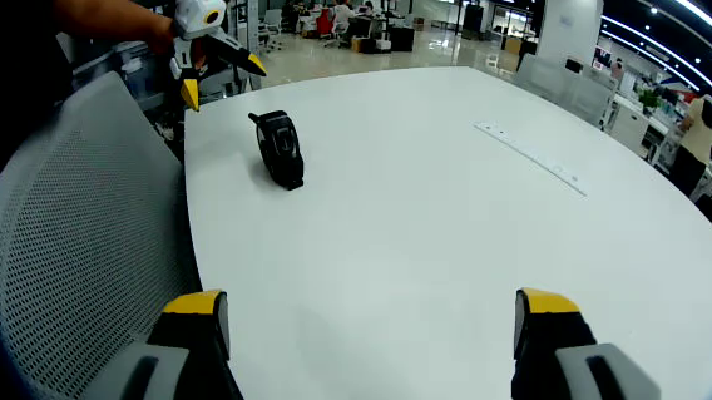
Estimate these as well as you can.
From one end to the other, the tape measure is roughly 11 centimetres.
